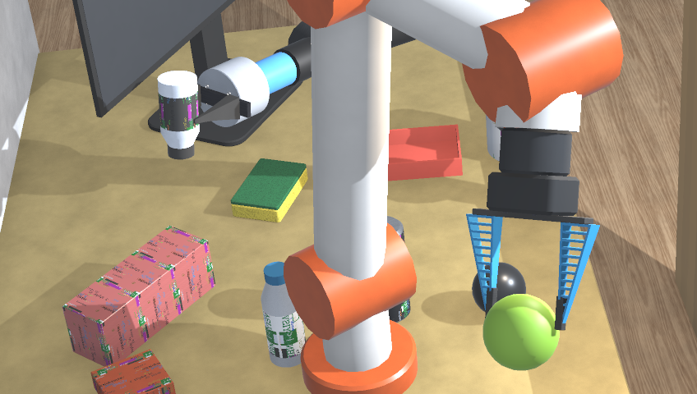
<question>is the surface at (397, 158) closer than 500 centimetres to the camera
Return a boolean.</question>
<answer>true</answer>
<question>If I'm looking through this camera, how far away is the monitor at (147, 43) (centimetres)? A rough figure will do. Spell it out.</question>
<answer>two hundred twenty-five centimetres</answer>
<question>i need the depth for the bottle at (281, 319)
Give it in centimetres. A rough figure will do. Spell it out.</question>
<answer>one hundred ninety-one centimetres</answer>
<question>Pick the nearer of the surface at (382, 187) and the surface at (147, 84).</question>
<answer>the surface at (382, 187)</answer>
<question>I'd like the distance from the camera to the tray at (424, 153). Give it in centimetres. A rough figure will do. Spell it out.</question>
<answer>two hundred thirty-one centimetres</answer>
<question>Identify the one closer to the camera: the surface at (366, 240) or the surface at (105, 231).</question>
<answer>the surface at (366, 240)</answer>
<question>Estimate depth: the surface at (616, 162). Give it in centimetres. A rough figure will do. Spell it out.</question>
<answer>three hundred thirty-eight centimetres</answer>
